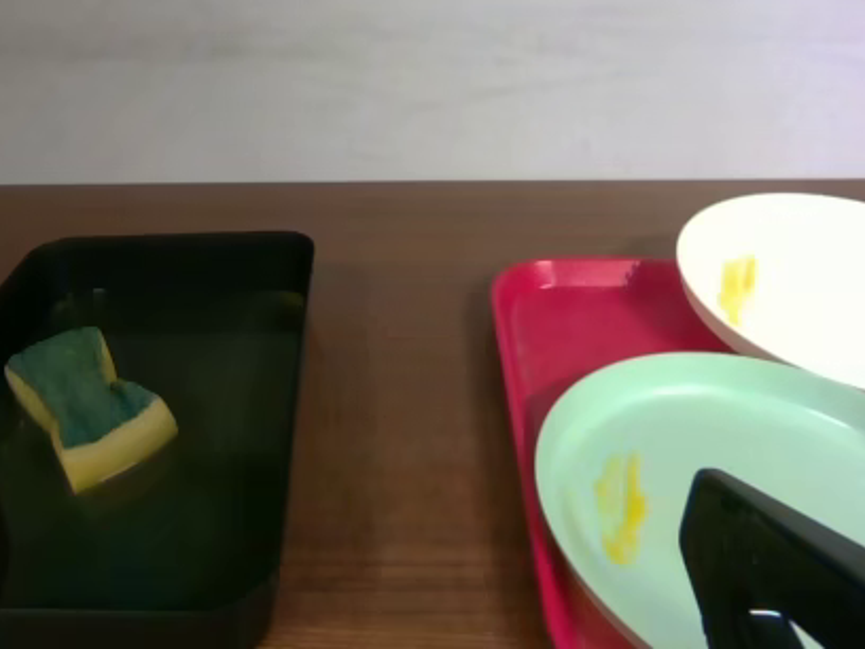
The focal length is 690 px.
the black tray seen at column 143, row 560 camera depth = 285 millimetres
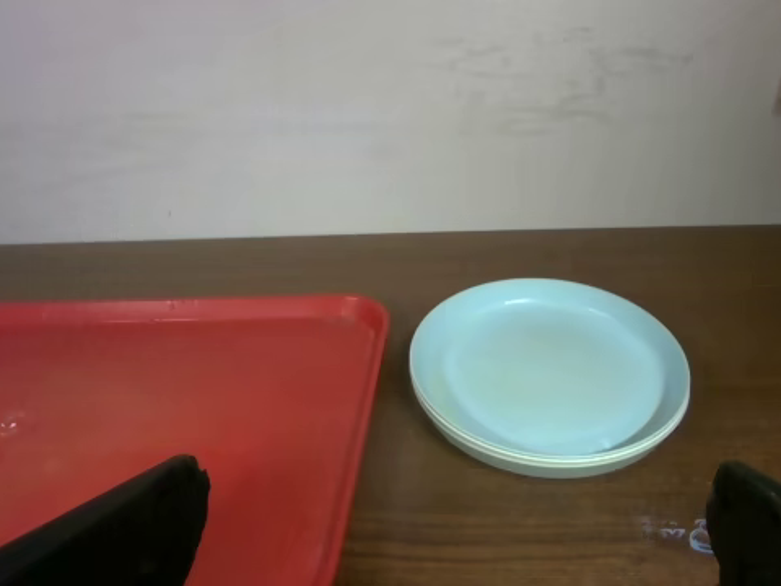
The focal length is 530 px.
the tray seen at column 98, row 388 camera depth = 386 millimetres
